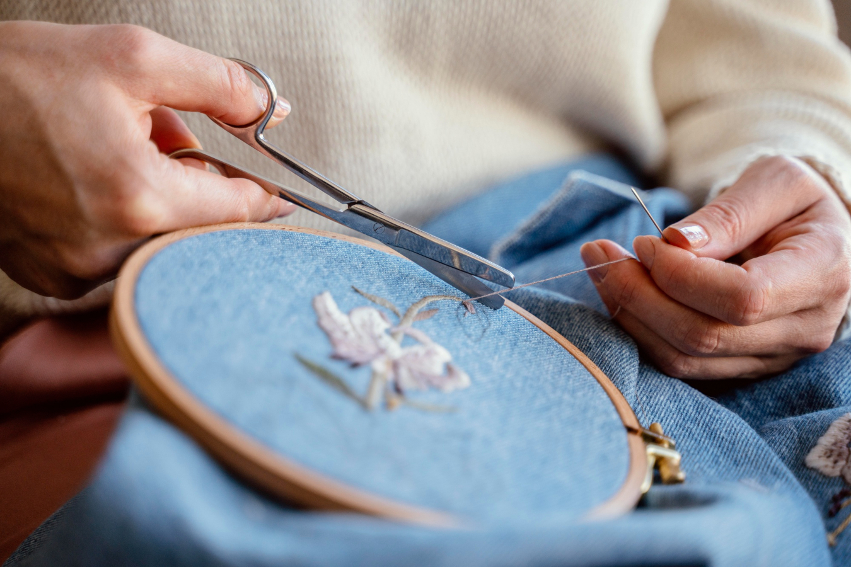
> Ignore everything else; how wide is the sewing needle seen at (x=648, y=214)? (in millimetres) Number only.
1
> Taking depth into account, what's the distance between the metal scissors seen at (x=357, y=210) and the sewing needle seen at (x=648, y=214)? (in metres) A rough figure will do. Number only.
0.10
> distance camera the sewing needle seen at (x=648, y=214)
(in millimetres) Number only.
250
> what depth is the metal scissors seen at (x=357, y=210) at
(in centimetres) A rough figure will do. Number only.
24
